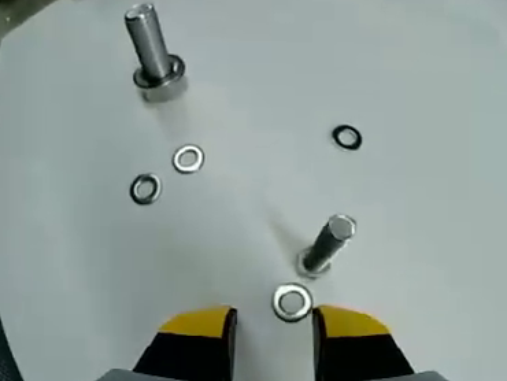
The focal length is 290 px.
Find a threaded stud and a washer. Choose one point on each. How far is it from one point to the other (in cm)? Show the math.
Threaded stud: at (326, 244), depth ≈ 9.1 cm
Washer: at (292, 302), depth ≈ 12.9 cm
Offset across the image ≈ 3.7 cm
Depth offset = 12.9 - 9.1 = 3.8 cm
Total distance = √(offset across the image² + depth offset²) = √(3.7² + 3.8²) = 5.3 cm
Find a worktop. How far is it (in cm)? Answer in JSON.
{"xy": [488, 196], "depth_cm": 15.3}
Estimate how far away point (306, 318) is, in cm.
12.5
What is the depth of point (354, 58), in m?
0.208
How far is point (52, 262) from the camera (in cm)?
13.3
